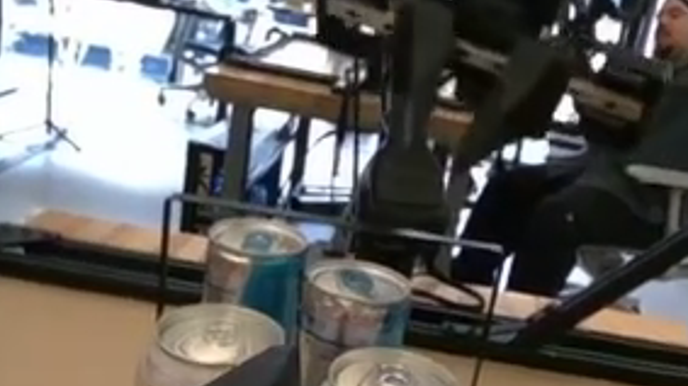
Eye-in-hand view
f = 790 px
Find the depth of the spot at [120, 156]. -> roughly 390 cm
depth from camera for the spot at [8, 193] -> roughly 322 cm
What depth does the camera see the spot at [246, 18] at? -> roughly 384 cm
